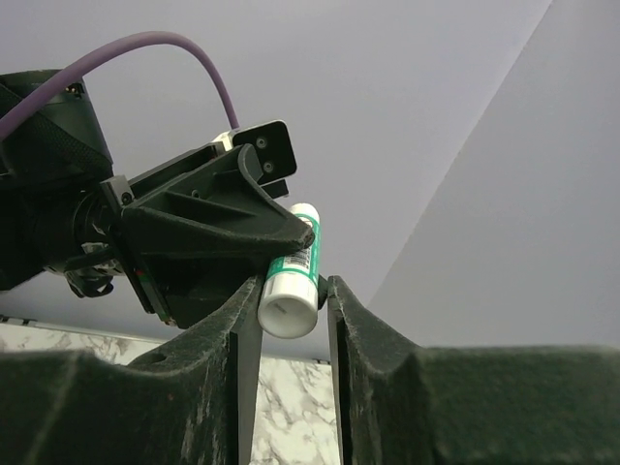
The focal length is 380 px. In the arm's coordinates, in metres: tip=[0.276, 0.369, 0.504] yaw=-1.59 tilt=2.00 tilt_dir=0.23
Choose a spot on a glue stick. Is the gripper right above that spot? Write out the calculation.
Glue stick: pixel (289, 304)
Spot straight below the gripper: (298, 285)
Gap right in the image ≈ -0.005 m
Gap up in the image ≈ -0.026 m
Image right, in the arm's axes = (cos(yaw), sin(yaw)) = (cos(-1.59), sin(-1.59)) = (-0.019, -1.000)
Image up, in the arm's axes = (-sin(yaw), cos(yaw)) = (1.000, -0.019)
Move = gap right × image right + gap up × image up = -0.005 × (-0.019, -1.000) + (-0.026) × (1.000, -0.019) = (-0.026, 0.005) m
Target = tip + move = (0.276, 0.369) + (-0.026, 0.005) = (0.250, 0.374) m
Length of the move = √((-0.026)² + 0.005²) = 0.026 m
Lined up (within 0.02 m)? 0.026 ≥ 0.02, so no
